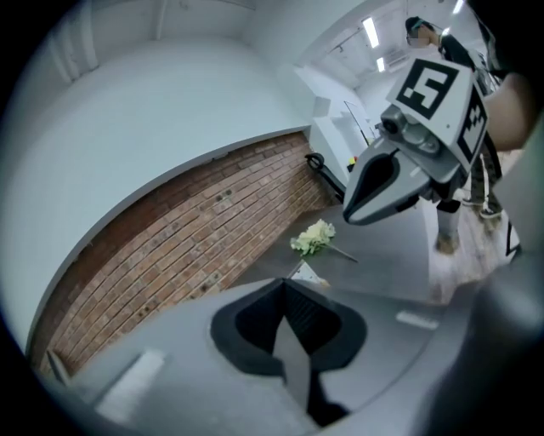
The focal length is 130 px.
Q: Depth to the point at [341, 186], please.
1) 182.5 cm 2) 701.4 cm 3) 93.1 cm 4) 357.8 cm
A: 3) 93.1 cm
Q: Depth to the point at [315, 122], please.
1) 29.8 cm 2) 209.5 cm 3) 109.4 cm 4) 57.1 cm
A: 3) 109.4 cm
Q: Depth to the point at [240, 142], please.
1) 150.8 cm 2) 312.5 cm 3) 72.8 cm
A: 3) 72.8 cm
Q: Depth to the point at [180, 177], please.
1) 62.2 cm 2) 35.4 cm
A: 1) 62.2 cm
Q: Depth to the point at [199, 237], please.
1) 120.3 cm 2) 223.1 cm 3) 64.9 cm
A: 3) 64.9 cm
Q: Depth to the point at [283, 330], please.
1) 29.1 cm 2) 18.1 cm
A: 1) 29.1 cm
